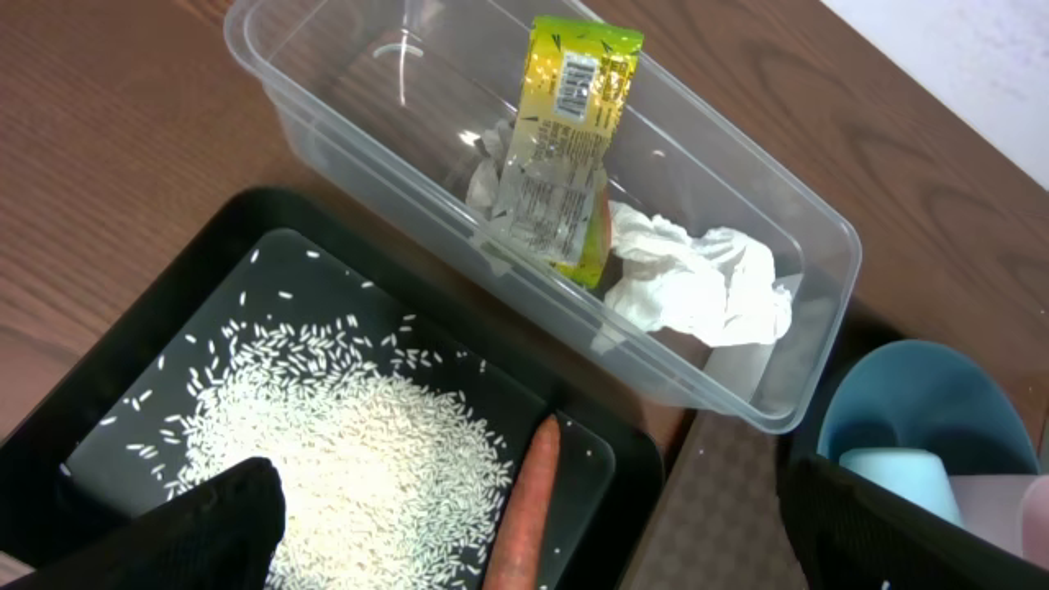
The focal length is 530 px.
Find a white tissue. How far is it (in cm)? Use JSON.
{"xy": [694, 289], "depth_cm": 30.4}
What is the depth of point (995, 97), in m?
0.472
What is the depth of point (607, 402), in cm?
33.5
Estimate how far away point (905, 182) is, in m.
0.460
